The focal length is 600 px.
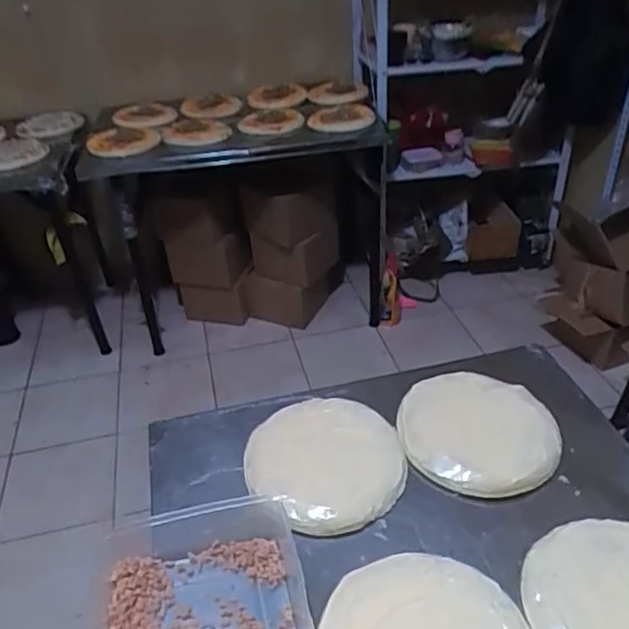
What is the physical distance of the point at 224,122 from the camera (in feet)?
5.820

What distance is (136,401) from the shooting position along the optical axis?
6.417ft

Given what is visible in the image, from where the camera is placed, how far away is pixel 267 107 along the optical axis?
199.6 centimetres

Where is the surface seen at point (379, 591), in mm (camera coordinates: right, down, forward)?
(66, 280, 601)

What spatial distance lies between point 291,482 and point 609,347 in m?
1.443

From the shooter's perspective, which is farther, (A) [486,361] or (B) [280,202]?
(B) [280,202]

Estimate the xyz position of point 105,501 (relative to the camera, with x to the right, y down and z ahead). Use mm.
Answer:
(-554, 495, 1578)

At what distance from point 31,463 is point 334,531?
1.343 meters

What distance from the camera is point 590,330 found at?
1.842 meters

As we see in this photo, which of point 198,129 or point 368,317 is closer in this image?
point 198,129

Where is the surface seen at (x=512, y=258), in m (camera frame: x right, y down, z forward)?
(0.766, -0.217, 2.308)

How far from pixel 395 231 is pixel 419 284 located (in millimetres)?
240

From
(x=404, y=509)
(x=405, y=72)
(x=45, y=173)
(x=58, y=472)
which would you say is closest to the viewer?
(x=404, y=509)

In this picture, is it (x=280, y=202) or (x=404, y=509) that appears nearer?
(x=404, y=509)

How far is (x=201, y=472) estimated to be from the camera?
2.460 ft

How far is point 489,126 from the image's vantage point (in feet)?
7.262

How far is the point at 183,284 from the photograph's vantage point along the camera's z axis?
83.56 inches

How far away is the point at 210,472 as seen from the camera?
75.1 cm

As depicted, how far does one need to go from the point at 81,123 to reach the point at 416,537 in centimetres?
164.4

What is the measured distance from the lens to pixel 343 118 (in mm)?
1718

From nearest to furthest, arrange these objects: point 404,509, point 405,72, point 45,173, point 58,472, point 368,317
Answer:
point 404,509 < point 45,173 < point 58,472 < point 405,72 < point 368,317

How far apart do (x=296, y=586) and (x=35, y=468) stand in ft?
4.412

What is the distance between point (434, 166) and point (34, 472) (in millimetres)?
1594
